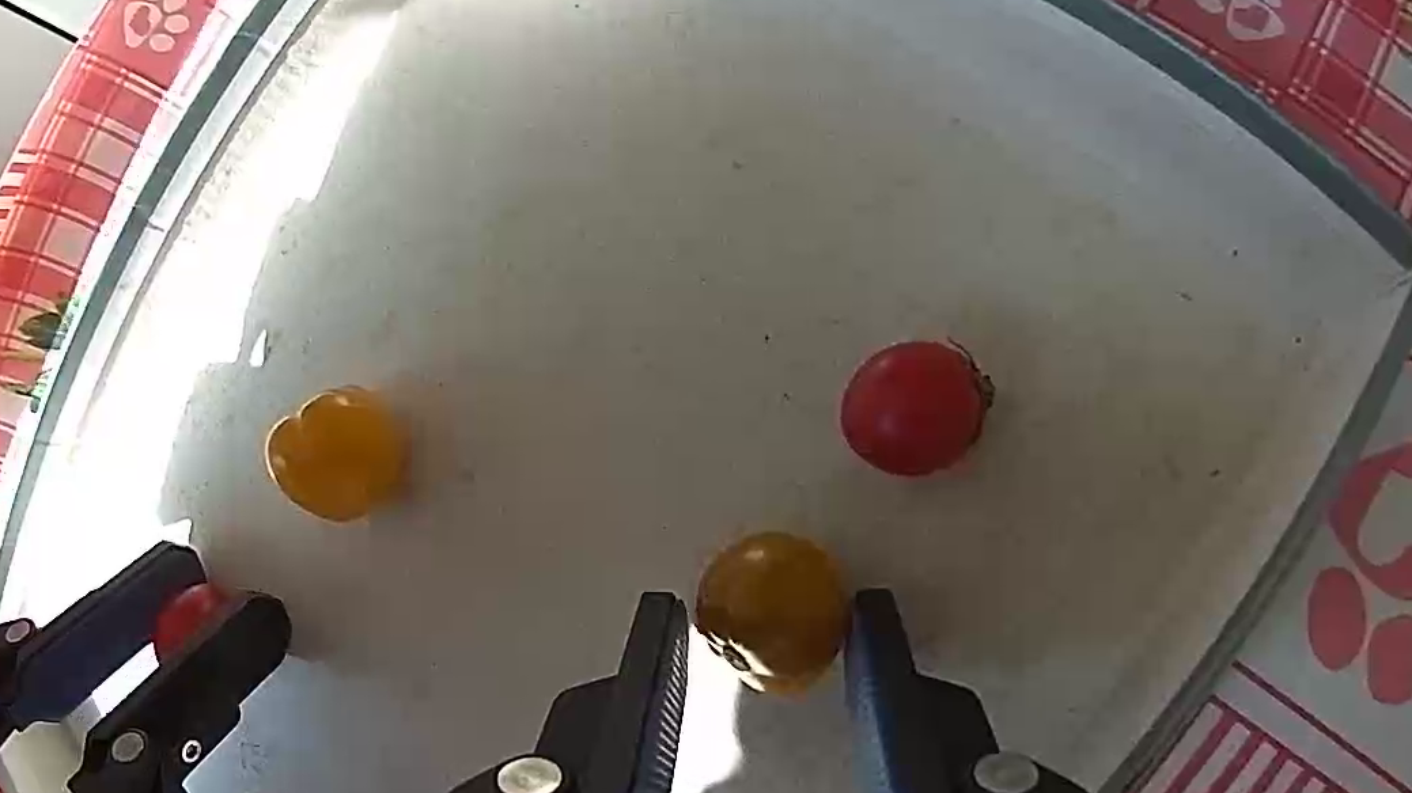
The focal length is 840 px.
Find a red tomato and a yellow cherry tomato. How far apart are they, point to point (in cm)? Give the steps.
Red tomato: at (913, 405), depth ~ 11.4 cm
Yellow cherry tomato: at (340, 454), depth ~ 13.2 cm
Difference in the image plane ~ 9.4 cm
Depth difference = 13.2 - 11.4 = 1.8 cm
Straight-line distance = sqrt(difference in the image plane**2 + depth difference**2) = sqrt(9.4**2 + 1.8**2) = 9.6 cm
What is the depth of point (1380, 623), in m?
0.107
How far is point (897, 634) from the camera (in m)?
0.105
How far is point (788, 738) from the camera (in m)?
0.127
